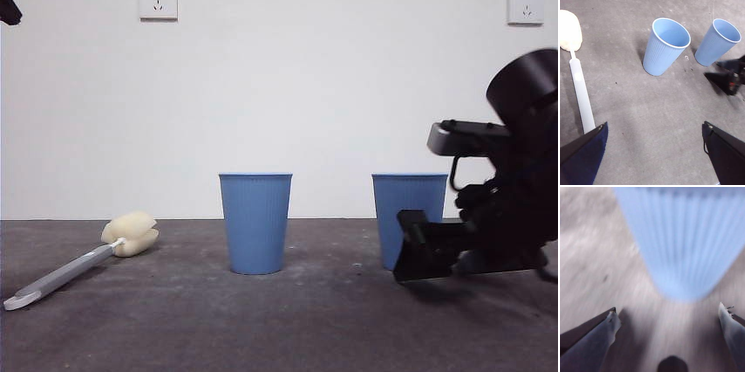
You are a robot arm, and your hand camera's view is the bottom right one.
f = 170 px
Q: teleop check: sideways distance from claw to the cup at pixel column 697, row 236, in millimeters?
A: right by 11 millimetres
Q: In the image, to point at the cup at pixel column 697, row 236, up or down for the end effector?
a) up
b) down
A: a
